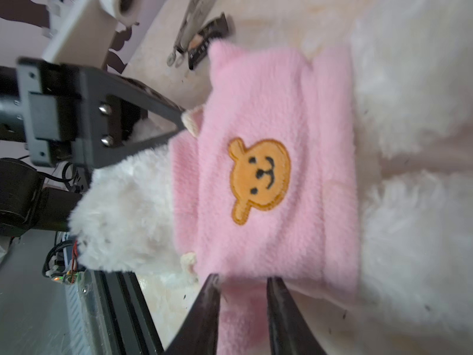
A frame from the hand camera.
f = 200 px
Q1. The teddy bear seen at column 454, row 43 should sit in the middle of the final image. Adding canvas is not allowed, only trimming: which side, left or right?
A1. left

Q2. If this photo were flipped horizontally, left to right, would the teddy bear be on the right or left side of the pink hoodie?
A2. left

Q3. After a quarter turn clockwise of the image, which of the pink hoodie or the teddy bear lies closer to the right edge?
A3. the teddy bear

